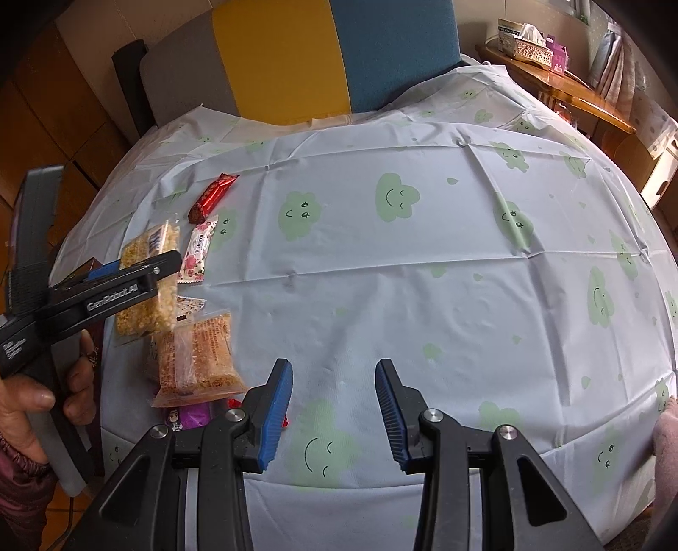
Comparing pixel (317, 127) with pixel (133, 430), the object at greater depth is pixel (317, 127).
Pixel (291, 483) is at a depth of 5.7 inches.
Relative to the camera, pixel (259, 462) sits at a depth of 2.3 inches.
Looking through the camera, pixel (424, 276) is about 7.8 inches away.
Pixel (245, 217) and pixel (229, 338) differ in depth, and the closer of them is pixel (229, 338).
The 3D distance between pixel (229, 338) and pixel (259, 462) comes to 6.2 inches.
